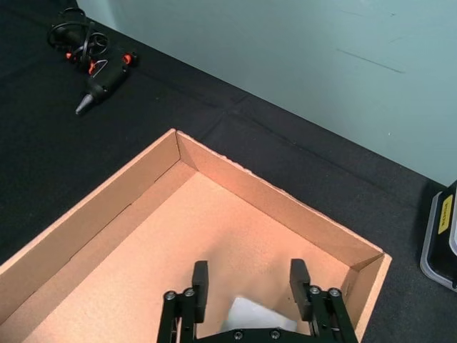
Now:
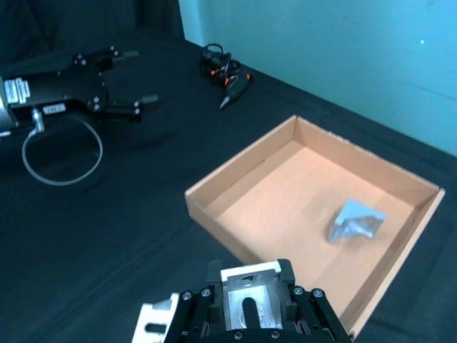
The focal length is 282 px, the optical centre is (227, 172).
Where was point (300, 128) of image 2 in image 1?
[186, 147]
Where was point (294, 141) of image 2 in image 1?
[182, 164]
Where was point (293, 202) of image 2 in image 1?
[164, 283]
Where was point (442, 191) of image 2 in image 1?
[388, 256]
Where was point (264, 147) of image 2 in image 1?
[122, 188]
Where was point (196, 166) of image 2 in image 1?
[15, 226]
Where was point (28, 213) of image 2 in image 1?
out of view
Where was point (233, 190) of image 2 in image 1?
[67, 271]
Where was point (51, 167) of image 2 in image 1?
out of view
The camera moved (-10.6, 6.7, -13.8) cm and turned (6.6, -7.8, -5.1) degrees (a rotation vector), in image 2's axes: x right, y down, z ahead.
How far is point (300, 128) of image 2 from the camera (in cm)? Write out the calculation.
In image 1: (186, 147)
Lens distortion: small
Corrected for the turn = (186, 147) rotated by (-6.6, 7.8, 5.1) degrees = (226, 178)
Disparity in x = 226 - 300 = -74 px
Pixels from centre = 226 - 227 = -1 px
Depth = (focal length × move right - pixels from centre × move ahead) / disparity = (282 × (-10.6) - (-1) × (-13.8)) / (-74) = (-2989.2 - 13.8) / (-74) = -3003 / (-74) = 40.6 cm
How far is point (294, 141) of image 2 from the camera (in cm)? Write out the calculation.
In image 1: (182, 164)
Lens distortion: small
Corrected for the turn = (182, 164) rotated by (-6.6, 7.8, 5.1) degrees = (220, 194)
Disparity in x = 220 - 294 = -74 px
Pixels from centre = 220 - 227 = -7 px
Depth = (focal length × move right - pixels from centre × move ahead) / disparity = (282 × (-10.6) - (-7) × (-13.8)) / (-74) = (-2989.2 - 96.6) / (-74) = -3085.8 / (-74) = 41.7 cm
